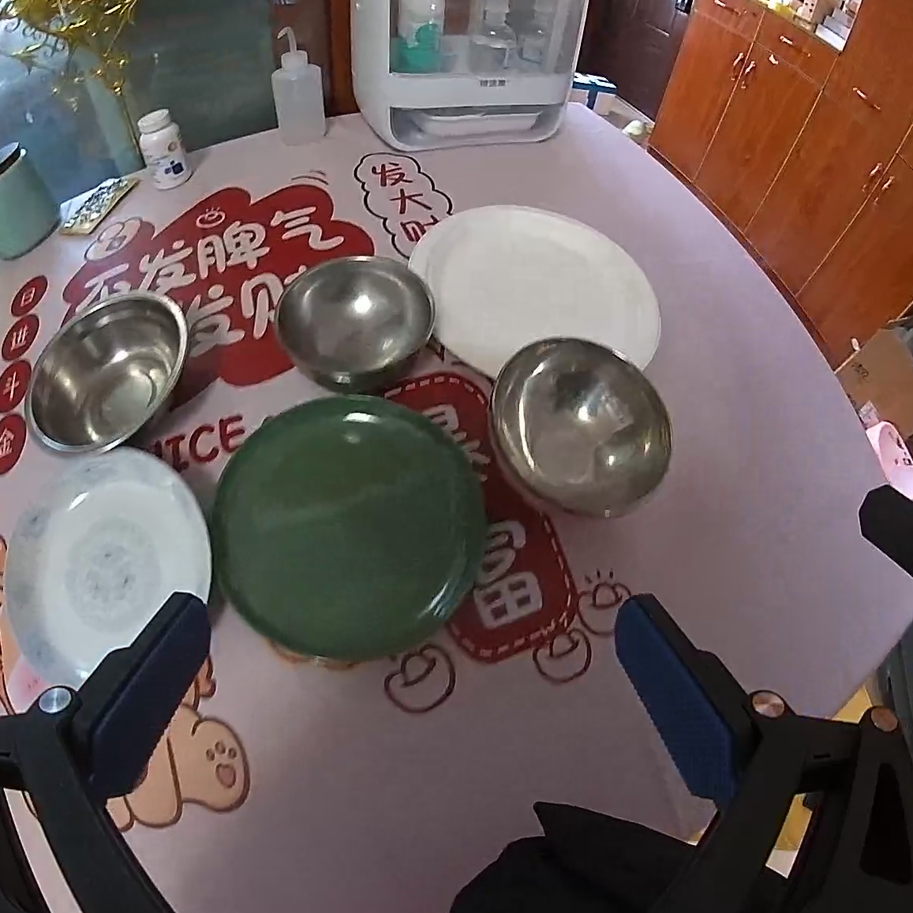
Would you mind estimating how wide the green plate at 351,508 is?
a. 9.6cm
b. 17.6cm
b
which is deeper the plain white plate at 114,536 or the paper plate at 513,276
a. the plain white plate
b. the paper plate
b
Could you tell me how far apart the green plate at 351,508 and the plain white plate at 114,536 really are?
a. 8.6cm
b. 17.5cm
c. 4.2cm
b
